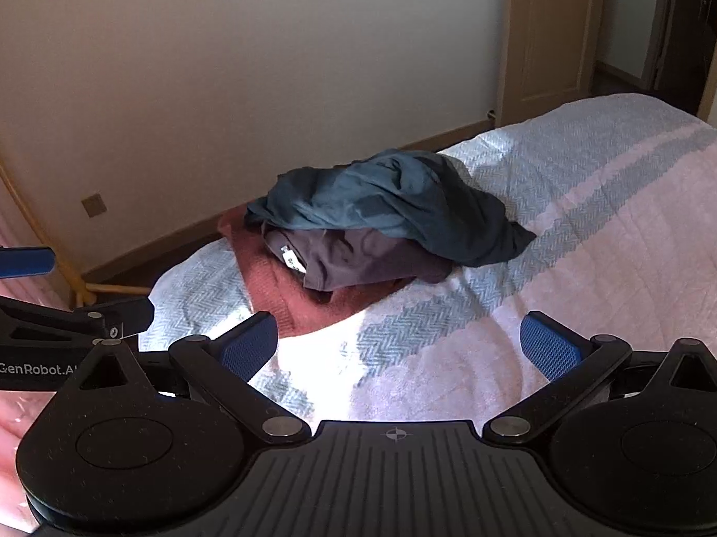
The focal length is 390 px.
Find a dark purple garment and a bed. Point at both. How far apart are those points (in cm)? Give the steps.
Dark purple garment: pixel (365, 256), depth ~ 53.7 cm
Bed: pixel (656, 236), depth ~ 61.6 cm
Offset in the image plane ~ 53.3 cm
Depth offset = 61.6 - 53.7 = 7.9 cm
Total distance = sqrt(offset in the image plane**2 + depth offset**2) = sqrt(53.3**2 + 7.9**2) = 53.9 cm
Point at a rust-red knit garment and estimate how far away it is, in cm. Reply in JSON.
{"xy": [292, 293], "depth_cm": 50.3}
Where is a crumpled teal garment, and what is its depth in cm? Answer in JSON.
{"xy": [391, 204], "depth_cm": 55.7}
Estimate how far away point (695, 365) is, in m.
0.070
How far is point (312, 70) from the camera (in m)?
1.380
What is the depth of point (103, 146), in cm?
107.4
